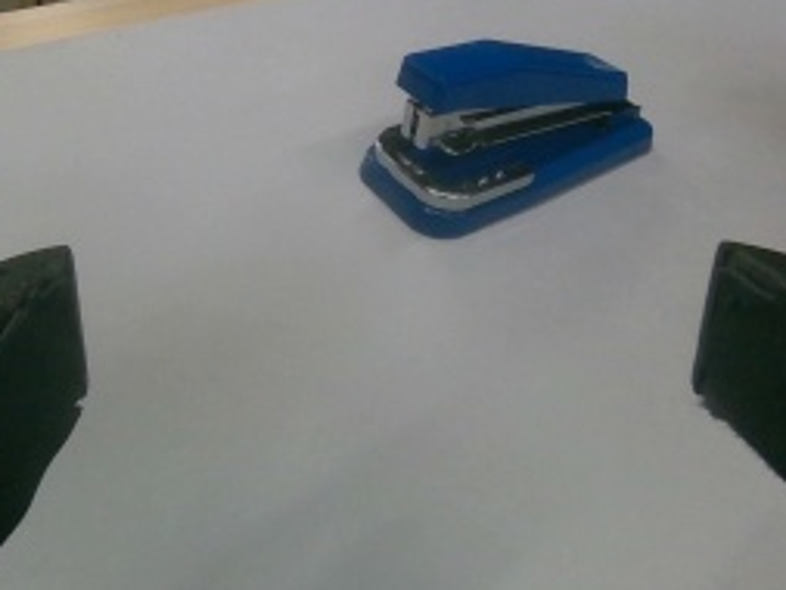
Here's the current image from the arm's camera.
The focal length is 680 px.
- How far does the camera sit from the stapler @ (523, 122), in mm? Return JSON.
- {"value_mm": 271}
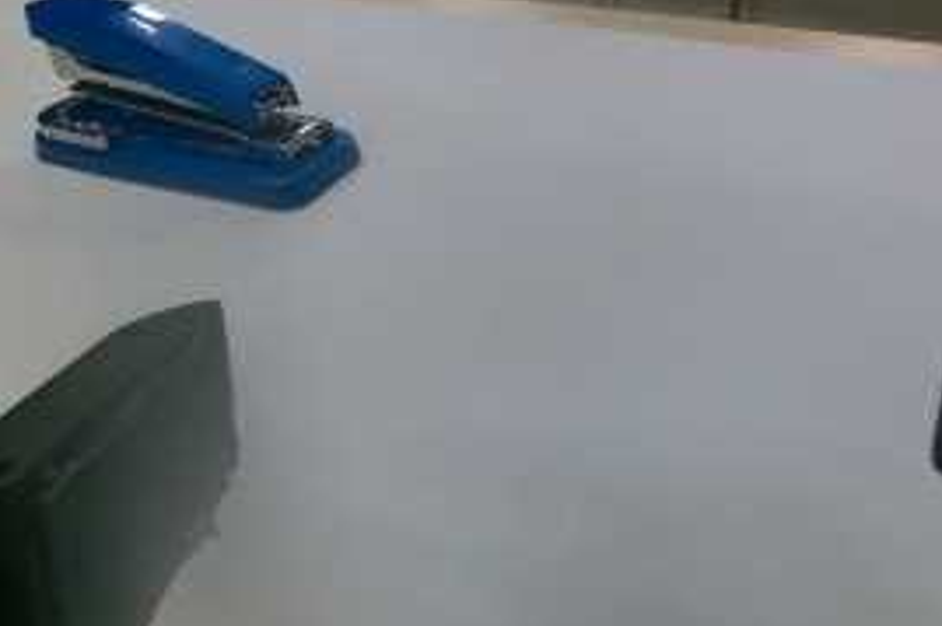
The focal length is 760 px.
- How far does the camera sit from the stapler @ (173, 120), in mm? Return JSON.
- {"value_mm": 287}
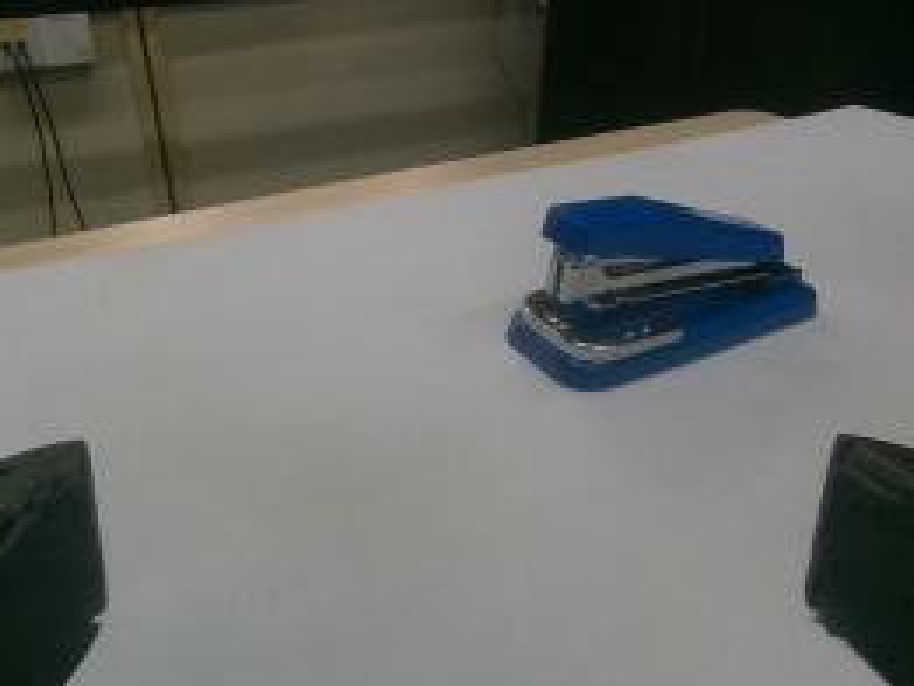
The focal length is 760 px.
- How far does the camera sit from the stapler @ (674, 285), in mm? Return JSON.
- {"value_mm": 302}
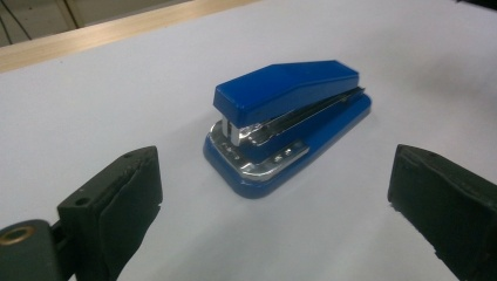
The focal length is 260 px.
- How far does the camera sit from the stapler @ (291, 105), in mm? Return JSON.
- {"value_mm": 144}
